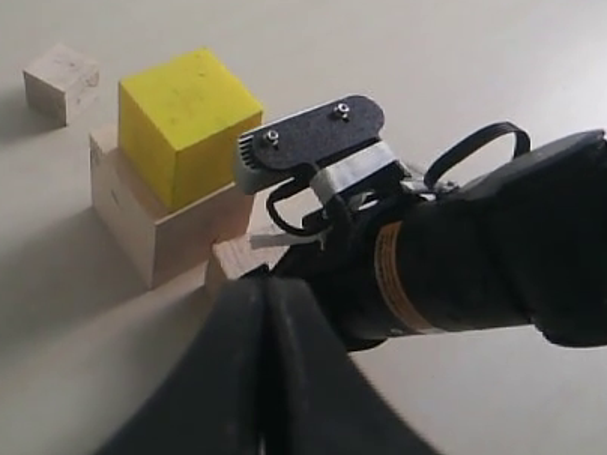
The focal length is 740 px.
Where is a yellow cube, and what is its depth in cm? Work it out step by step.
Position in the image: (187, 110)
Edge pixels: (151, 69), (229, 183)
Apparent size = sqrt((229 - 151)**2 + (183 - 69)**2) = 138 px
Actual size ~ 8.3 cm
Depth = focal length * actual size / apparent size = 740 * 8.3 / 138 = 44.5 cm
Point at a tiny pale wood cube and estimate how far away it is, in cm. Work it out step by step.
Position in the image: (60, 77)
Edge pixels: (29, 66), (93, 100)
Apparent size = sqrt((93 - 29)**2 + (100 - 66)**2) = 72 px
Actual size ~ 5.4 cm
Depth = focal length * actual size / apparent size = 740 * 5.4 / 72 = 55.5 cm
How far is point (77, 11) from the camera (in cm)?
65.7
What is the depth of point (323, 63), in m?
0.656
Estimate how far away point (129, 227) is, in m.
0.474
